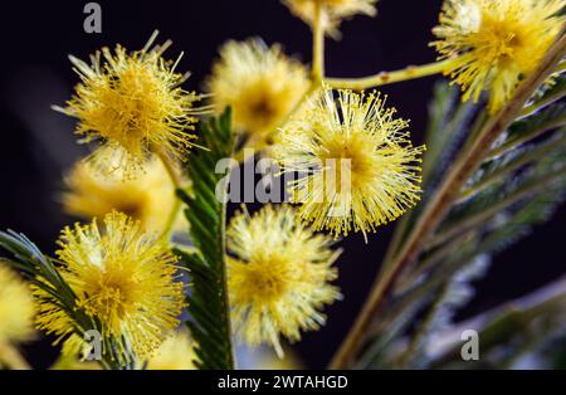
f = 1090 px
How wide is the golden pompom flower located at x=277, y=276 where the fingers would close on it? About 0.014 metres, judging by the image.
open gripper how much for the plant stem located at x=389, y=76? About 0.001 metres, judging by the image.
